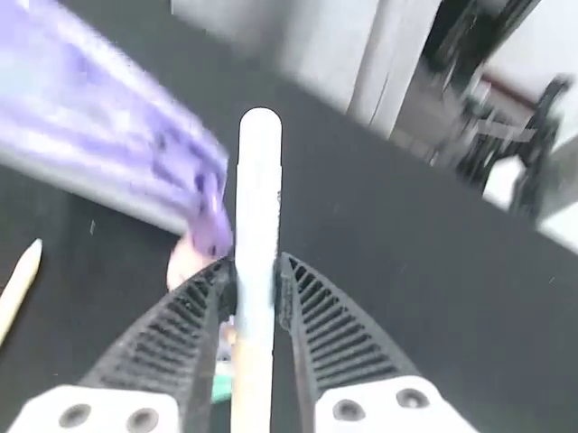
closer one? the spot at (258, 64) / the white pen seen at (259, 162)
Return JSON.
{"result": "white pen seen at (259, 162)"}
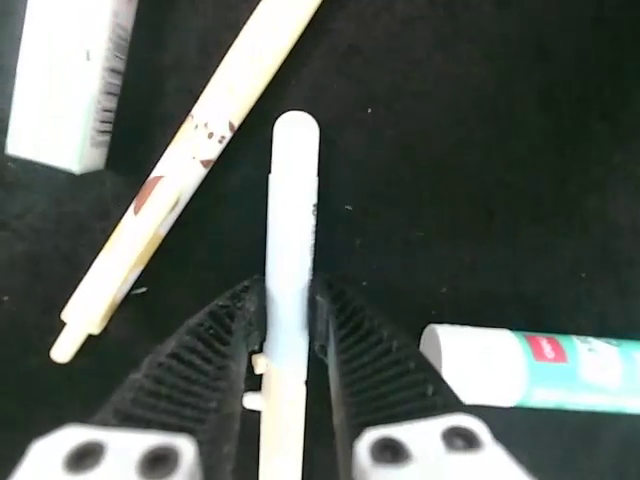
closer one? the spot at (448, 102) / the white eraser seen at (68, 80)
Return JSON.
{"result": "white eraser seen at (68, 80)"}
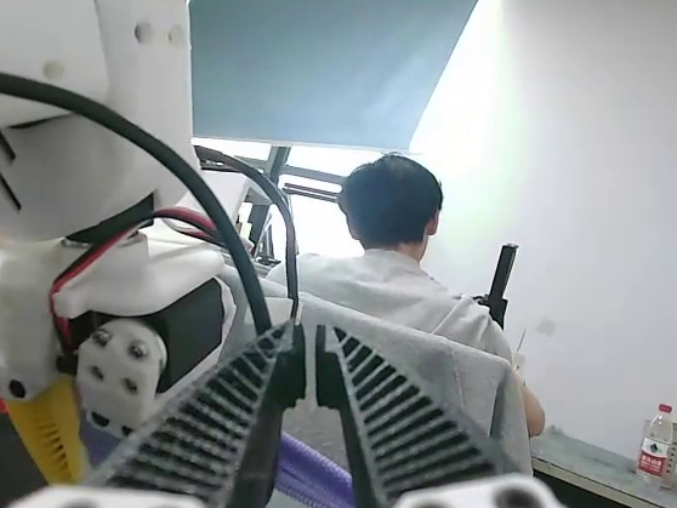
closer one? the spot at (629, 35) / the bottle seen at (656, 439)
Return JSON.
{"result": "bottle seen at (656, 439)"}
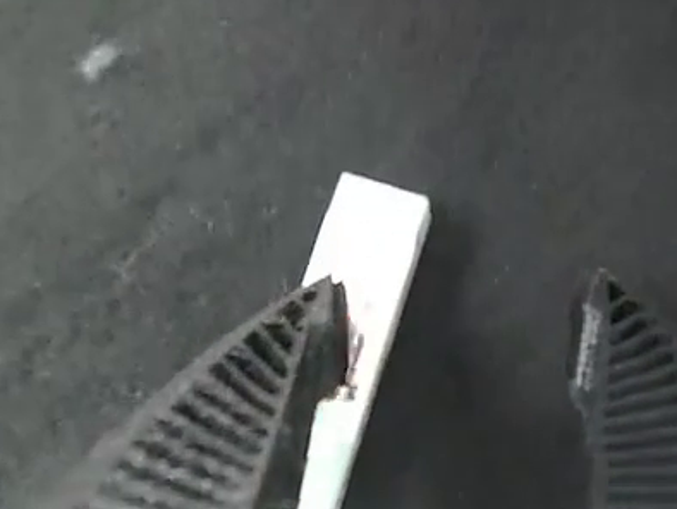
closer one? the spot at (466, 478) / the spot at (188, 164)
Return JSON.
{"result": "spot at (466, 478)"}
